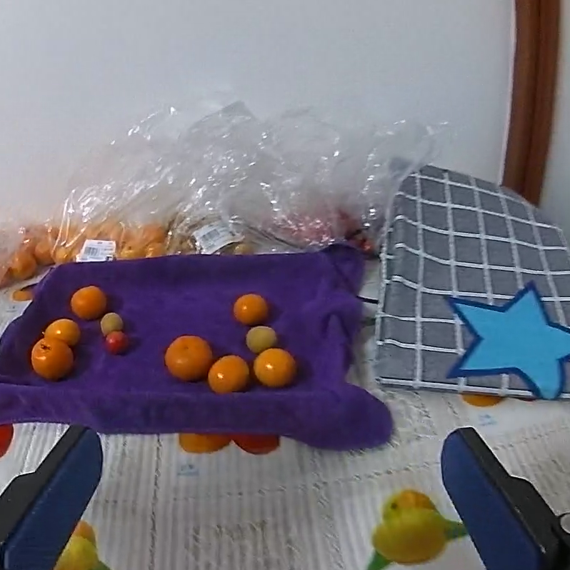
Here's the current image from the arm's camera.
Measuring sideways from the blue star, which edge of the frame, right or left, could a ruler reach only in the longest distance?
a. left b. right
a
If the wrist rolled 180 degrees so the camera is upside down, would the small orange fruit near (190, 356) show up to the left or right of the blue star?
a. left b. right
b
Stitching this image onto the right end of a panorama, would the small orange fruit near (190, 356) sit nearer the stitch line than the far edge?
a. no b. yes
b
